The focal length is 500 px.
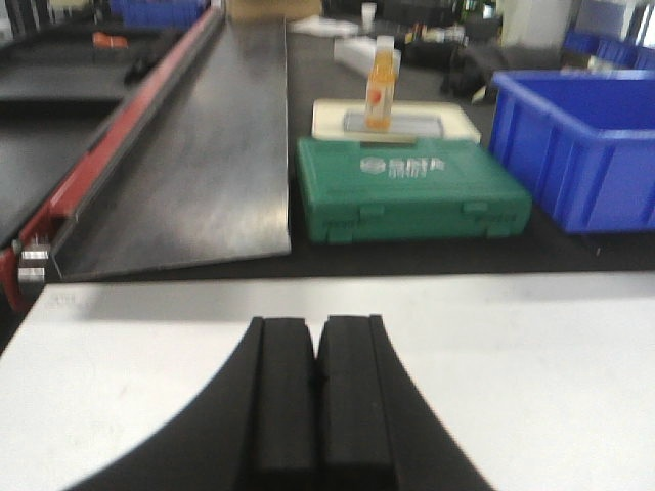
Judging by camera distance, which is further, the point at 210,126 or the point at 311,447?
the point at 210,126

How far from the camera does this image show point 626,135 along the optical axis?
0.70 meters

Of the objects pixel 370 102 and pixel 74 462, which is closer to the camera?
pixel 74 462

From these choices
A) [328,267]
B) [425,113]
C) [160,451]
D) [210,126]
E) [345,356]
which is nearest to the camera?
[160,451]

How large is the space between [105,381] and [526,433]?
1.504ft

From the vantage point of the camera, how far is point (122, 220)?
2.517 ft

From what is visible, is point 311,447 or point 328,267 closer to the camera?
point 311,447

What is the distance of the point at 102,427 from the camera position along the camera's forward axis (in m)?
0.52

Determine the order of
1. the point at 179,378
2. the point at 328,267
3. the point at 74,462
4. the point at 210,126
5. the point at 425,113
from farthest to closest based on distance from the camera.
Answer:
the point at 425,113 > the point at 210,126 > the point at 328,267 > the point at 179,378 > the point at 74,462

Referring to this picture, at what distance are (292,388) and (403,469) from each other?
2.8 cm

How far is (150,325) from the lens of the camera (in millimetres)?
652

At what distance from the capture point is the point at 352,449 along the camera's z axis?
0.08m

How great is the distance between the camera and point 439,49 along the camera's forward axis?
5.581ft

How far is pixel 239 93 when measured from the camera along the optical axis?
1343 mm

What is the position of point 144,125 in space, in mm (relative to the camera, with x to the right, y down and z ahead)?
(-359, -206, 1057)

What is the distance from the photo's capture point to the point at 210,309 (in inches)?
26.82

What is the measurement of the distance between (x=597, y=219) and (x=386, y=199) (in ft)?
1.10

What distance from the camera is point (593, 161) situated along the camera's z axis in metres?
0.73

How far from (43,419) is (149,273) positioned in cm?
25.5

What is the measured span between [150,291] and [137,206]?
162 millimetres

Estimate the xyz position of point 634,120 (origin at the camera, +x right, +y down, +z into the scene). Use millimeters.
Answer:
(652, -214, 1046)

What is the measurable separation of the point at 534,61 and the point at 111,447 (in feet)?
4.52

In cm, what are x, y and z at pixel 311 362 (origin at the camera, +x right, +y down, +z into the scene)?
(-0.1, 2.8, 10.1)
